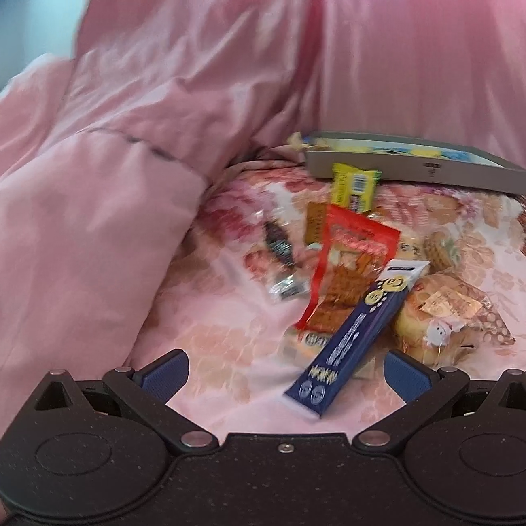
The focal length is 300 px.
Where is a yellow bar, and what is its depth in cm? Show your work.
Location: (353, 187)
Edges: (332, 184), (374, 193)
Apparent size = √((374 − 332)² + (193 − 184)²) = 43 px
Real size ≈ 5.3 cm
Distance from the camera = focal length × real size ÷ apparent size = 300 × 5.3 ÷ 43 = 37.0 cm
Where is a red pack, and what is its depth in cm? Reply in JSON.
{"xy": [348, 267], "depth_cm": 27.5}
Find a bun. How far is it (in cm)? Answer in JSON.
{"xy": [441, 319], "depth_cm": 20.5}
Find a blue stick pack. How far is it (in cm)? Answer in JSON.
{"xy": [358, 338], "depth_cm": 21.8}
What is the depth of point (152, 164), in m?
0.285
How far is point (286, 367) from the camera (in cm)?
22.8
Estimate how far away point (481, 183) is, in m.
0.340
